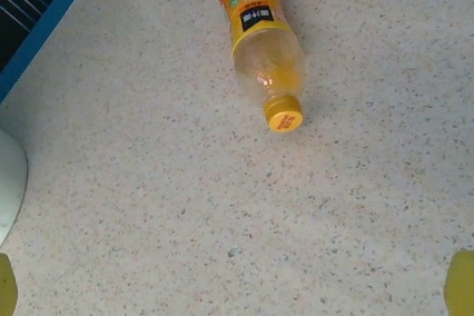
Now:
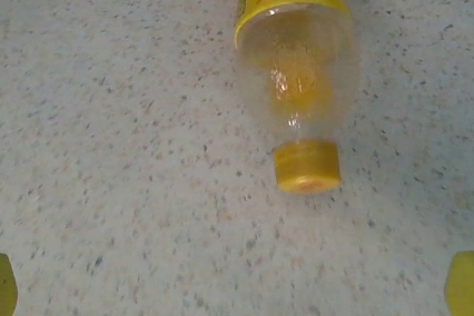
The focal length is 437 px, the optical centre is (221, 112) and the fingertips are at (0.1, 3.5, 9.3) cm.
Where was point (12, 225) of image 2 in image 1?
[130, 208]
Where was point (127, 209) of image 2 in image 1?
[195, 179]
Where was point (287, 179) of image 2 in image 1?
[270, 118]
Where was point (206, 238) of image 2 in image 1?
[243, 179]
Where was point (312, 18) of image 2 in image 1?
[266, 36]
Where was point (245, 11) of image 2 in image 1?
[233, 45]
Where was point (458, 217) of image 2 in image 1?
[386, 122]
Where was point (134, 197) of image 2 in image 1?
[197, 171]
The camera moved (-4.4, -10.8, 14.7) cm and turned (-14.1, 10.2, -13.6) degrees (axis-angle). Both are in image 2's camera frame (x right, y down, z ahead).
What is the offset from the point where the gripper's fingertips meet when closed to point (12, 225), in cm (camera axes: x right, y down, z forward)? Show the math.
In image 1: (130, 208)
Lens distortion: small
Without the rotation = (130, 208) rotated by (14.1, -10.2, 13.6) degrees = (39, 68)
Disparity in y = 68 - 225 = -157 px
Pixels from centre = 68 - 112 = -44 px
Depth = (focal length * move down - pixels from centre * move ahead) / disparity = (437 * (-10.8) - (-44) * 14.7) / (-157) = (-4719.6 - (-646.8)) / (-157) = -4072.8 / (-157) = 25.9 cm
Right of the camera ≈ -12.5 cm
Down from the camera ≈ 6.8 cm
From the fingertips = (right, down, depth) - fingertips = (-12.5, 6.8, 25.9) - (0.1, 3.5, 9.3) = (-12.6, 3.3, 16.6) cm
Between the fingers? no
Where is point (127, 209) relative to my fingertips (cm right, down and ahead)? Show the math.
In image 1: (195, 179)
Lens distortion: small
Without the rotation = (195, 179) rotated by (14.1, -10.2, 13.6) degrees = (113, 54)
Disparity in y = 54 - 209 = -155 px
Pixels from centre = 54 - 112 = -58 px
Depth = (focal length * move down - pixels from centre * move ahead) / disparity = (437 * (-10.8) - (-58) * 14.7) / (-155) = (-4719.6 - (-852.6)) / (-155) = -3867 / (-155) = 24.9 cm
Right of the camera = (x - centre x) * depth / focal length = (127 - 221) * 24.9 / 437 = -5.4 cm
Down from the camera = (y - centre y) * depth / focal length = (209 - 112) * 24.9 / 437 = 5.5 cm
From the fingertips = (right, down, depth) - fingertips = (-5.4, 5.5, 24.9) - (0.1, 3.5, 9.3) = (-5.5, 2.0, 15.6) cm
Between the fingers? no
